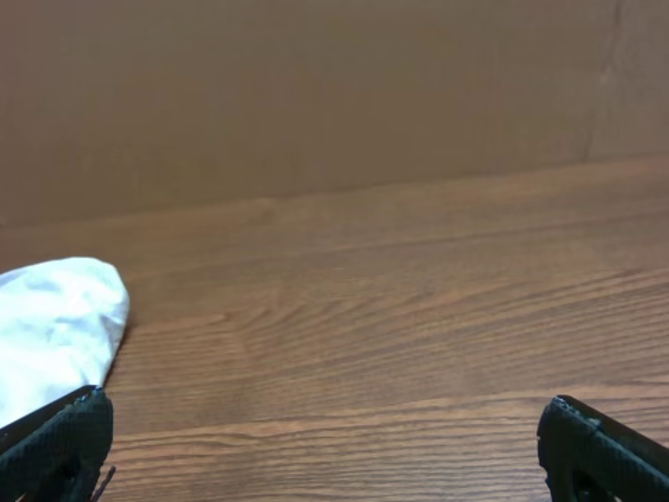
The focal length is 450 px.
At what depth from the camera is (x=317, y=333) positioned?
0.367 meters

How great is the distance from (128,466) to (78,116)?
441 millimetres

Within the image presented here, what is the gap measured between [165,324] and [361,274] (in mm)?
184

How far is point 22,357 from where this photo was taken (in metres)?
0.307

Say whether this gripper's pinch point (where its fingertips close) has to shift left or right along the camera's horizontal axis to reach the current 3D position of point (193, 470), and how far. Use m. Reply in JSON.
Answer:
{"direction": "left", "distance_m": 0.084}

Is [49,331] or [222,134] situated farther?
[222,134]

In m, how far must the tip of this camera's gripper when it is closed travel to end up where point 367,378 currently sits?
0.235

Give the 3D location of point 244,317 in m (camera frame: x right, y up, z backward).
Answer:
(-0.079, -0.058, -0.396)

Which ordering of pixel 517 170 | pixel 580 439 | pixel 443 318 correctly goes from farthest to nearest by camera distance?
pixel 517 170 → pixel 443 318 → pixel 580 439

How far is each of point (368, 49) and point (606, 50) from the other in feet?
0.948

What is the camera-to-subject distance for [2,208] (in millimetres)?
606

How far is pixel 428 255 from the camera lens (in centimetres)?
45.3

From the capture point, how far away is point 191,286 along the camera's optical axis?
0.446m

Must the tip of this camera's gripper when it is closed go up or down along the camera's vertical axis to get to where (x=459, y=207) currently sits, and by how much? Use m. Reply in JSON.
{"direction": "up", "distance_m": 0.086}

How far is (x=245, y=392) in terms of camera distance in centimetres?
32.1

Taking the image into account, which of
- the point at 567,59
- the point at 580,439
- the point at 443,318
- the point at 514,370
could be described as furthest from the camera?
the point at 567,59

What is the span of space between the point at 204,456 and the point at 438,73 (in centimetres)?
47.9

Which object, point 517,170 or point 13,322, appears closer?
point 13,322

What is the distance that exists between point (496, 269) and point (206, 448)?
0.949ft

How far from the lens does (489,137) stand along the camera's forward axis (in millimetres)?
591

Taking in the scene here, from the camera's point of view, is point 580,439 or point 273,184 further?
point 273,184

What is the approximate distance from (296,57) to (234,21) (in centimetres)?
7.7

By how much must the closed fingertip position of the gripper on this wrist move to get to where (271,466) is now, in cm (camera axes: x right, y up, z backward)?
(-3.6, -9.5, -17.4)

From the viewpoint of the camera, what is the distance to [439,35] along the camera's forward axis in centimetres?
52.3

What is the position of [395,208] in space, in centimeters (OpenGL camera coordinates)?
(7.3, 5.1, -55.0)

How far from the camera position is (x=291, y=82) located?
0.540 metres

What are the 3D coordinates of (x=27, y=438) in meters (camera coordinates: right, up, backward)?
(-0.048, -0.029, -0.069)
